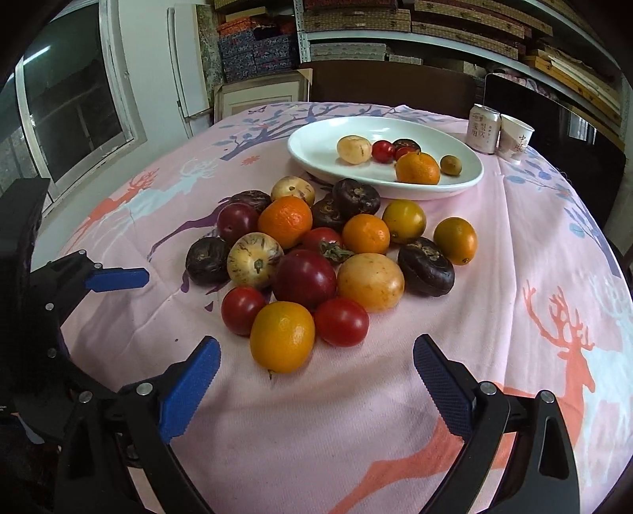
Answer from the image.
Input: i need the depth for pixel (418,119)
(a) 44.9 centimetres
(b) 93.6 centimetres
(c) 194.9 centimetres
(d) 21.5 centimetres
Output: a
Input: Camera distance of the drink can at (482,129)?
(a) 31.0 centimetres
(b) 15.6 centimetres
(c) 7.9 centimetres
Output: a
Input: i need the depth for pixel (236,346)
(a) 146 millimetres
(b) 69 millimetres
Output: a
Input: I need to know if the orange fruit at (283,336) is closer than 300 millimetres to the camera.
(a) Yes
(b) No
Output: a
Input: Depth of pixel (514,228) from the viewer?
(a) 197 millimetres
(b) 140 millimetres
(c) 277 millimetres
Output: a
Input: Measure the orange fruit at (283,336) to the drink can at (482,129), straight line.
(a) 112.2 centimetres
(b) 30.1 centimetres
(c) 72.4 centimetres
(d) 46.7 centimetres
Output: d
